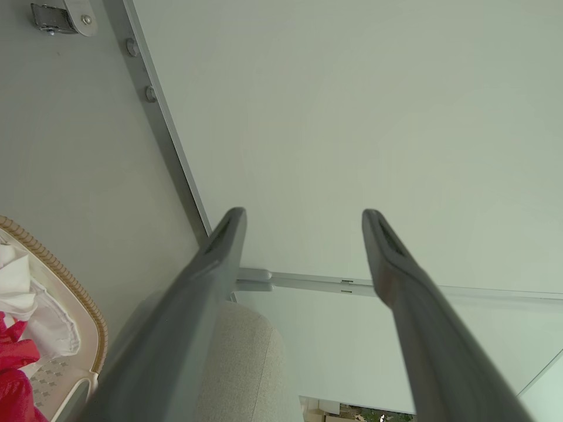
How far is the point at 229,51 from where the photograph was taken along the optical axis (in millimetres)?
532

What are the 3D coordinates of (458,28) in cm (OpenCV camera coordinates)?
(28.3, -29.2, 41.9)

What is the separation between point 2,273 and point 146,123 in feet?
1.581

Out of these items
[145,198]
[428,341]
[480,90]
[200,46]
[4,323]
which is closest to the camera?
[428,341]

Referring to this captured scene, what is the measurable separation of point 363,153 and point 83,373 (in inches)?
23.81

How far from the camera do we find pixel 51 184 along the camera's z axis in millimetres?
481

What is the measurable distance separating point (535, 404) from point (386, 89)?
136.7cm

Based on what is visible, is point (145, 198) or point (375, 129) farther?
point (145, 198)

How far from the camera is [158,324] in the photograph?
65 mm

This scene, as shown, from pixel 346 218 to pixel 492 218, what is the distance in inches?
12.96

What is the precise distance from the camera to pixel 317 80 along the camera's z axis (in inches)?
20.79

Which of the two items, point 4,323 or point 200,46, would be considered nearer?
point 4,323

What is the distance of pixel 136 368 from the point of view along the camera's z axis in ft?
0.188

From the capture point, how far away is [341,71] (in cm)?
50.7

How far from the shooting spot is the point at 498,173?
21.49 inches

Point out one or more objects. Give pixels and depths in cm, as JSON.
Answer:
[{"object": "basket", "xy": [37, 249], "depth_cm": 32.3}]

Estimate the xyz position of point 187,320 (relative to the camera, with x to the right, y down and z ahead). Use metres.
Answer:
(-0.021, 0.025, 0.067)

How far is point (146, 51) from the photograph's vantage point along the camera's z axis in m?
0.569
